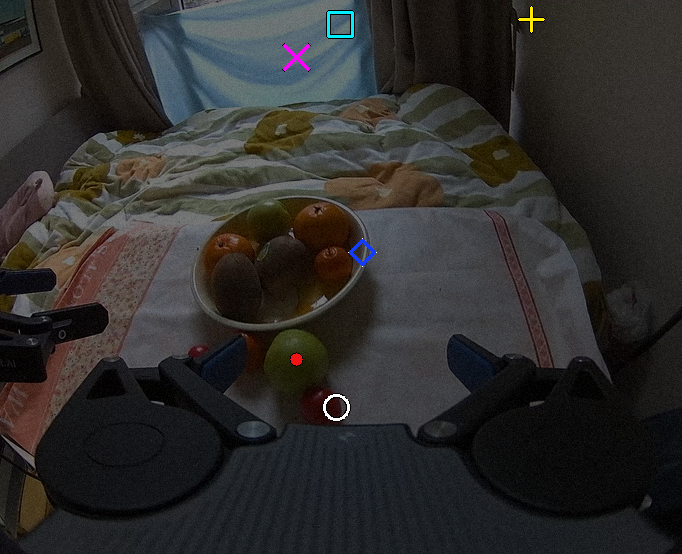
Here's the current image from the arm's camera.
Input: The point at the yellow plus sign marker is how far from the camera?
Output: The point at the yellow plus sign marker sits about 78.4 cm away.
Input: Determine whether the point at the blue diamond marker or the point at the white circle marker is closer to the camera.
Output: the point at the white circle marker
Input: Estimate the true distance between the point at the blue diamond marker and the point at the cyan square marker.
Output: I'd say 139.6 cm.
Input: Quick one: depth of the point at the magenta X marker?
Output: Looks like 130.8 cm.
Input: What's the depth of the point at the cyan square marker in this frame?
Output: I'd say 118.3 cm.
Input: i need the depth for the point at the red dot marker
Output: It's about 23.8 cm away.
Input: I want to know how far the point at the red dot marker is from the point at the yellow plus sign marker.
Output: Approximately 137.4 cm.
